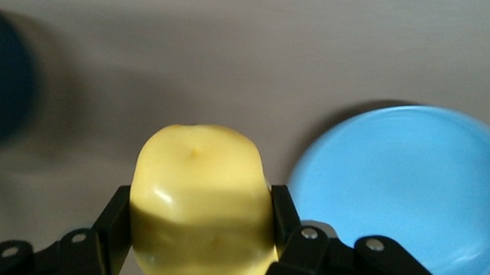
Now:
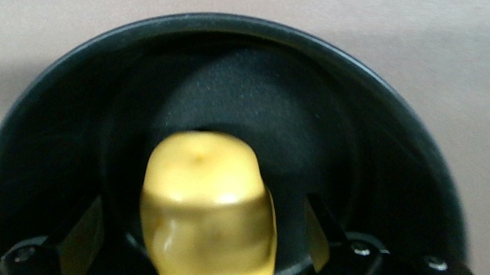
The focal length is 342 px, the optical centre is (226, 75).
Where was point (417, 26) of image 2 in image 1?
[68, 22]
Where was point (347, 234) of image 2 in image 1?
on the gripper
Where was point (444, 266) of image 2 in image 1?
on the gripper
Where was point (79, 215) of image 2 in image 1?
on the gripper
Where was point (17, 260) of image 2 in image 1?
on the gripper
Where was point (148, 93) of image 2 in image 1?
out of view
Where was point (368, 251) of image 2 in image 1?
on the gripper
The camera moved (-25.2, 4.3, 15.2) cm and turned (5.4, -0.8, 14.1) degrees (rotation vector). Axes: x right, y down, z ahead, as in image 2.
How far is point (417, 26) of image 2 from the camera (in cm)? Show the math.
In image 1: (68, 22)
Lens distortion: small
With the camera's turn undone = (68, 22) rotated by (-5.4, 0.8, -14.1) degrees = (70, 93)
Parallax in x = 70 - 417 = -347 px
Pixels from centre = 70 - 226 = -156 px
Depth = (focal length * move right - pixels from centre * move ahead) / parallax = (342 * (-25.2) - (-156) * 15.2) / (-347) = (-8618.4 - (-2371.2)) / (-347) = -6247.2 / (-347) = 18.0 cm
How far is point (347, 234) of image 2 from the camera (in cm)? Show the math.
In image 1: it moves with the camera, so can't triangulate
Estimated depth ~ 11.7 cm
